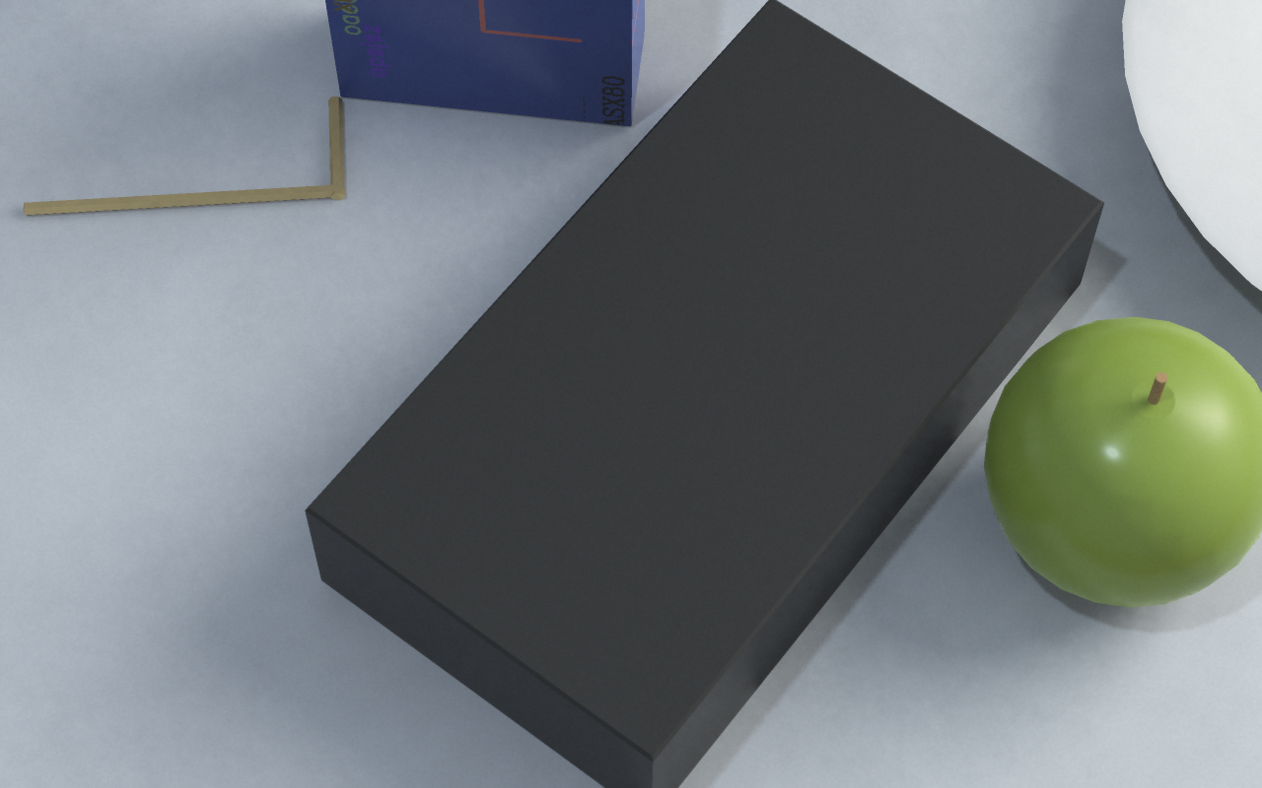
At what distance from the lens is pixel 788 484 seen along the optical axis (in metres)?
0.610

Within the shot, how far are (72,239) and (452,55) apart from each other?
0.104 meters

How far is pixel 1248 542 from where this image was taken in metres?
0.608

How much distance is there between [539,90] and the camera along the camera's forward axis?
2.262 feet

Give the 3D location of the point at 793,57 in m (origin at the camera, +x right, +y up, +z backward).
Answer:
(0.039, 0.080, -0.662)

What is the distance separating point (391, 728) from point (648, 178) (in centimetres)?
14.0

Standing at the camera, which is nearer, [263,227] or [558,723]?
[558,723]

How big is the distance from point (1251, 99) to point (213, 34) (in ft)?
0.864

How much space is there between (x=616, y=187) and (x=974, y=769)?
0.512 feet

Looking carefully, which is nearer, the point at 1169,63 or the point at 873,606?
the point at 873,606

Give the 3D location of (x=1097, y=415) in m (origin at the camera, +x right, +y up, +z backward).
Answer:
(0.100, -0.005, -0.597)

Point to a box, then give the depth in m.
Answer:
[704, 400], 0.619 m

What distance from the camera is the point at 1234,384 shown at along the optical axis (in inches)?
23.80

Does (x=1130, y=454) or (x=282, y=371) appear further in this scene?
(x=282, y=371)

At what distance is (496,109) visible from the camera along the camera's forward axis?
70.0cm

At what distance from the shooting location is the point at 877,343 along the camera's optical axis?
626mm

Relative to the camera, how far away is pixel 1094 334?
0.612 meters

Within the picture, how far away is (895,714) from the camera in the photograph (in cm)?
62.7
